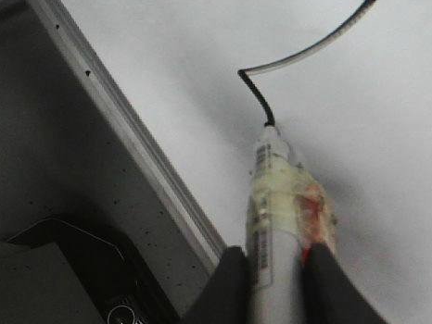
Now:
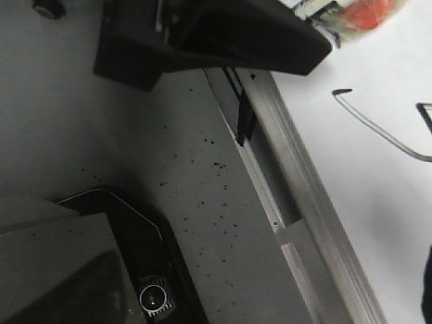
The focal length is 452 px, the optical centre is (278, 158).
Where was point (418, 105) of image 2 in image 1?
[240, 72]
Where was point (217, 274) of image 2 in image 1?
[189, 281]
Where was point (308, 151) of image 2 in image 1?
[157, 142]
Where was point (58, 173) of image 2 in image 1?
[6, 211]
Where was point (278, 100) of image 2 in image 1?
[118, 93]
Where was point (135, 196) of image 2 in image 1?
[91, 219]
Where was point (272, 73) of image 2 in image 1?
[103, 63]
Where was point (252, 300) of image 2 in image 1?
hidden
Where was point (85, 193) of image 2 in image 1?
[34, 227]
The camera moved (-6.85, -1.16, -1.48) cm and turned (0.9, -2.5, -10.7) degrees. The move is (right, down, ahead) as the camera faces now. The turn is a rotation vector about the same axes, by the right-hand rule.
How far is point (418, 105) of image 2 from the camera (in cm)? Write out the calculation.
Match in image 1: (240, 72)
Lens distortion: small
Without the rotation = (240, 72) rotated by (-0.9, 2.5, 10.7) degrees = (276, 76)
Shift in x = 276 - 418 = -142 px
Pixels from centre = 276 - 278 = -2 px
Depth = (focal length * move right - pixels from centre * move ahead) / shift = (452 * (-6.85) - (-2) * (-1.48)) / (-142) = (-3096.2 - 2.96) / (-142) = -3099.16 / (-142) = 21.8 cm
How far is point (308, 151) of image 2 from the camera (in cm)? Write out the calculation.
Match in image 1: (157, 142)
Lens distortion: small
Without the rotation = (157, 142) rotated by (-0.9, 2.5, 10.7) degrees = (182, 129)
Shift in x = 182 - 308 = -126 px
Pixels from centre = 182 - 278 = -96 px
Depth = (focal length * move right - pixels from centre * move ahead) / shift = (452 * (-6.85) - (-96) * (-1.48)) / (-126) = (-3096.2 - 142.08) / (-126) = -3238.28 / (-126) = 25.7 cm
